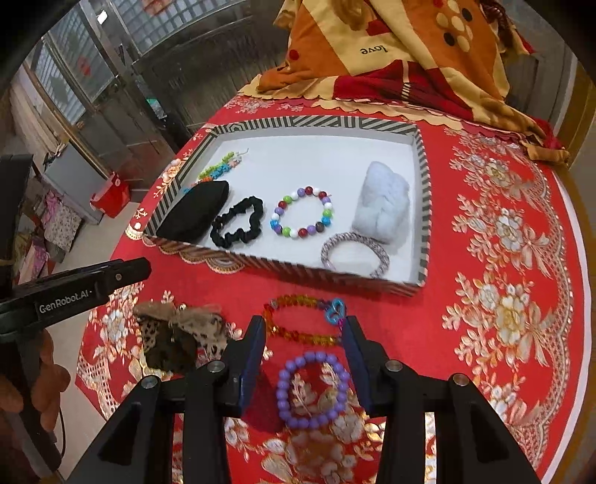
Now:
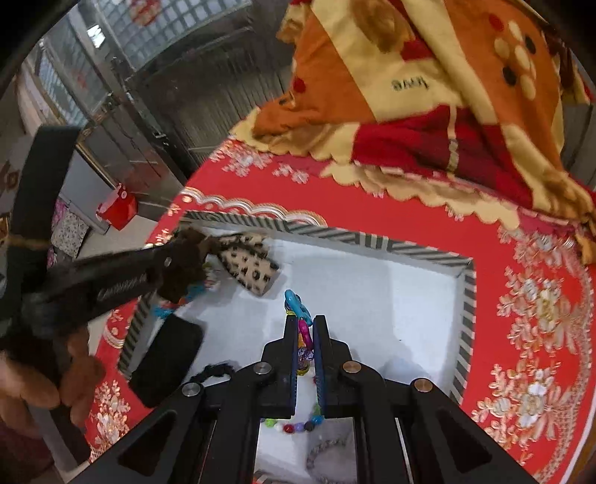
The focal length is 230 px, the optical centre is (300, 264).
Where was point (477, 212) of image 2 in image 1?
[426, 119]
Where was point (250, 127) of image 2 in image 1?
[255, 86]
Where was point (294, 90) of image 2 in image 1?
[290, 59]
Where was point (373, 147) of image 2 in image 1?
[348, 88]
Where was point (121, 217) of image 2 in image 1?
[116, 204]
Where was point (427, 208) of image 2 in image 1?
[387, 117]
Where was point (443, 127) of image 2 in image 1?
[400, 76]
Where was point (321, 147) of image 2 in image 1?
[311, 91]
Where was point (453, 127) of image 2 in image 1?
[407, 75]
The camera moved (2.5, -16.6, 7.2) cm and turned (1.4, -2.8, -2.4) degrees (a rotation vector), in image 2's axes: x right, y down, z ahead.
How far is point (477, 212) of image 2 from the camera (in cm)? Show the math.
Same point in image 1: (426, 119)
Lens distortion: too large to triangulate
Estimated depth ≈ 21.2 cm
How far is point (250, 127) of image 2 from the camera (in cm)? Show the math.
Same point in image 1: (255, 86)
Lens distortion: too large to triangulate
Estimated depth ≈ 38.1 cm
